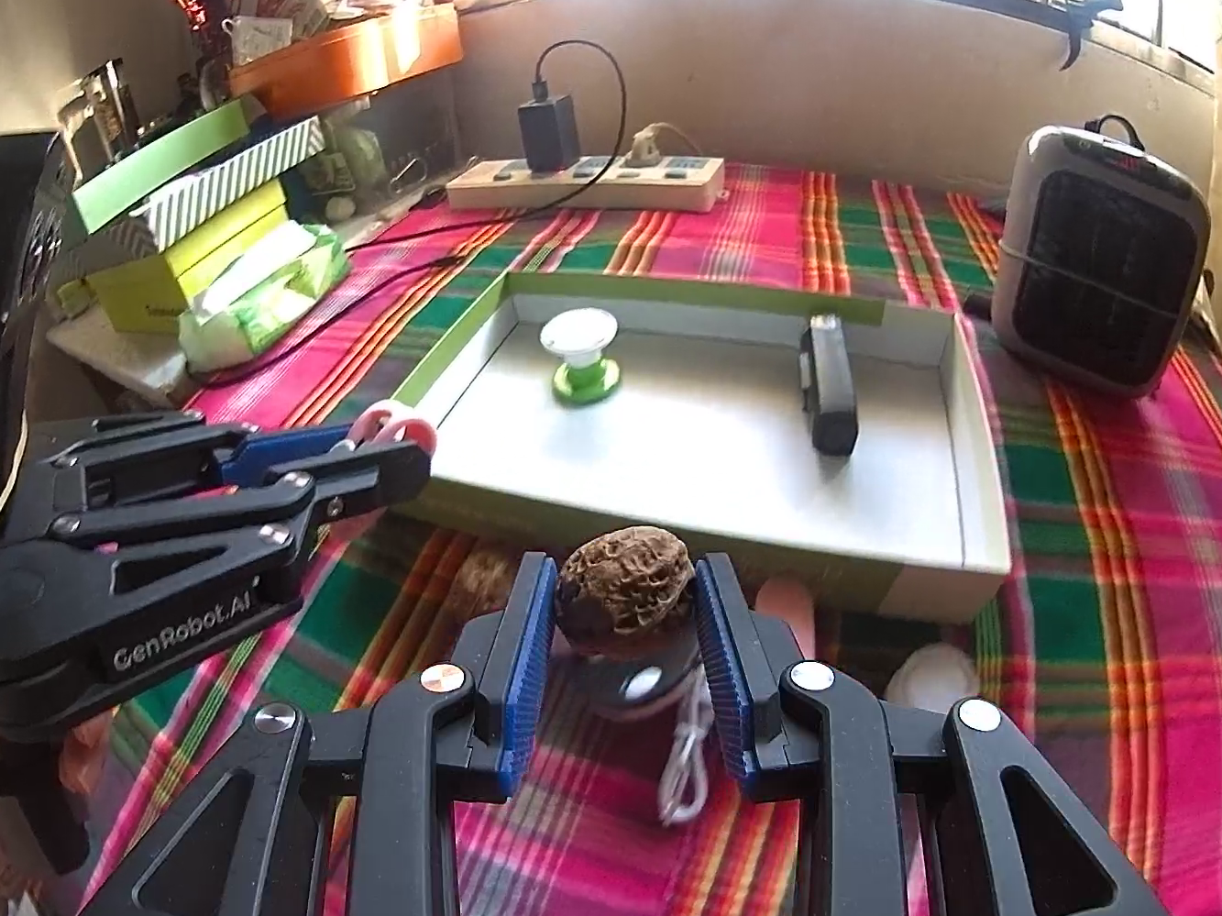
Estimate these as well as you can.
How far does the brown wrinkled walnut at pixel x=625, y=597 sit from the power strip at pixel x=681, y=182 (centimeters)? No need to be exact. 39
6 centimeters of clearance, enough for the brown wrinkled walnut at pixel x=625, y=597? Yep
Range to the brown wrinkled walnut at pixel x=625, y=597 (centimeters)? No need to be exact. 11
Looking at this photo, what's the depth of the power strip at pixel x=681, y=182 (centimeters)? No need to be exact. 41
